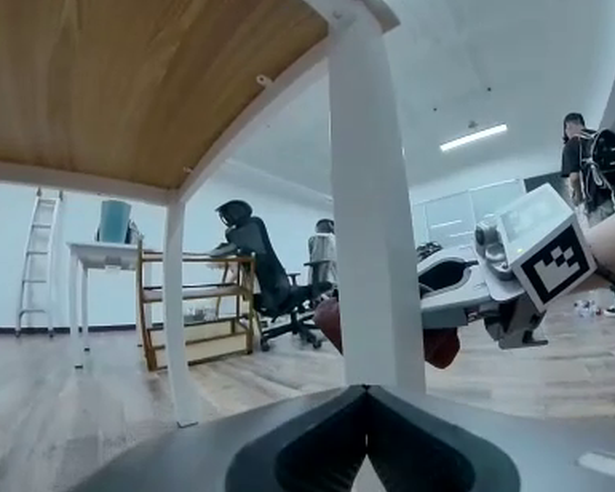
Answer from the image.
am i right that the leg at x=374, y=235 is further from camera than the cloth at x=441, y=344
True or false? false
